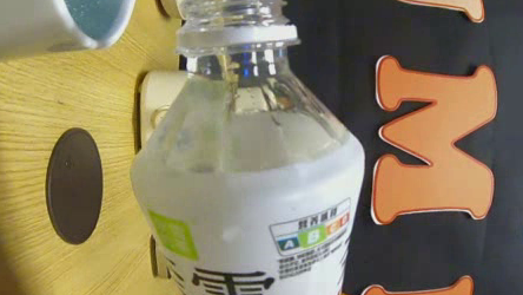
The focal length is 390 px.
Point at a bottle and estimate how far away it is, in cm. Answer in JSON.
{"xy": [246, 176], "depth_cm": 7.7}
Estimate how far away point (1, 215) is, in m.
0.174
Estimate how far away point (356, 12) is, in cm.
71.3
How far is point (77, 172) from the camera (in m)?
0.271
